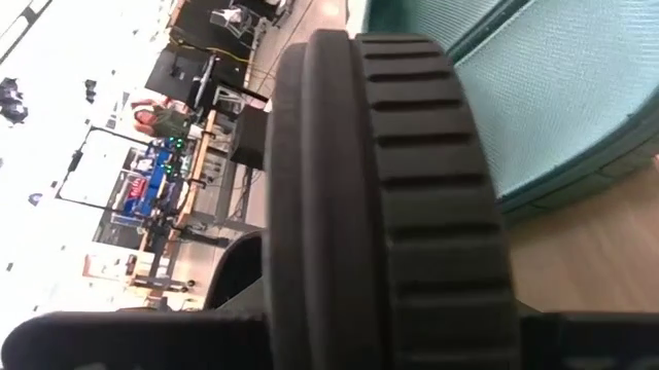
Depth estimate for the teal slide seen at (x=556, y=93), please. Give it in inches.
The teal slide seen at (x=556, y=93) sits about 4.8in away.
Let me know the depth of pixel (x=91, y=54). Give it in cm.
About 353.8cm.
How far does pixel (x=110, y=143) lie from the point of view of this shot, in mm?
The camera is 3555mm from pixel (x=110, y=143).
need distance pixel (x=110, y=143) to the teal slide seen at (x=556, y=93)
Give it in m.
About 4.247m apart.
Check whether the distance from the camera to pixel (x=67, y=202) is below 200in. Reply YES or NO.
YES
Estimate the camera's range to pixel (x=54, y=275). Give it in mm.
3329mm.
